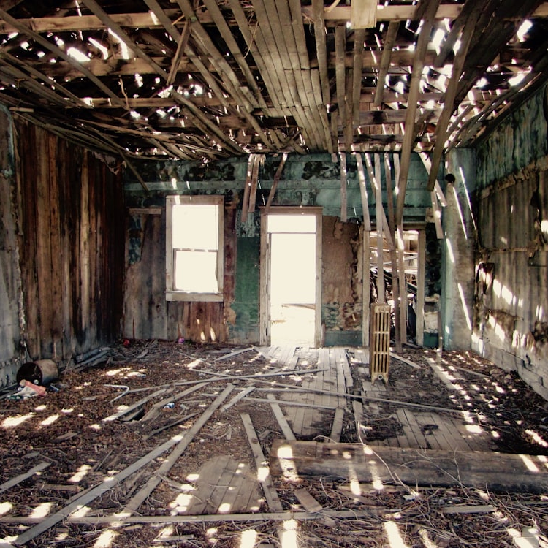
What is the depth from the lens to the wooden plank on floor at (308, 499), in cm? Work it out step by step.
Edges: (296, 489), (317, 511)
Physical span parallel to the image plane ~ 20.1 cm
Span in the image = sqrt((317 - 296)**2 + (511 - 489)**2) = 30 px
Focal length ~ 430 px
Depth = focal length * physical span / span in the image = 430 * 20.1 / 30 = 288.1 cm
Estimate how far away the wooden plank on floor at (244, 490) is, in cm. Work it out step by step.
Edges: (243, 463), (242, 511)
Physical span parallel to the image plane ~ 33.5 cm
Span in the image = sqrt((243 - 242)**2 + (511 - 463)**2) = 48 px
Depth = focal length * physical span / span in the image = 430 * 33.5 / 48 = 300.1 cm
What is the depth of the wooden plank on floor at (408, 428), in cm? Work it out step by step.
Edges: (407, 410), (407, 447)
Physical span parallel to the image plane ~ 33.4 cm
Span in the image = 447 - 410 = 37 px
Depth = focal length * physical span / span in the image = 430 * 33.4 / 37 = 388.2 cm
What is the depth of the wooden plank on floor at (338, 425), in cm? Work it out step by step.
Edges: (341, 408), (334, 442)
Physical span parallel to the image plane ~ 33.8 cm
Span in the image = sqrt((341 - 334)**2 + (442 - 408)**2) = 35 px
Depth = focal length * physical span / span in the image = 430 * 33.8 / 35 = 415.3 cm
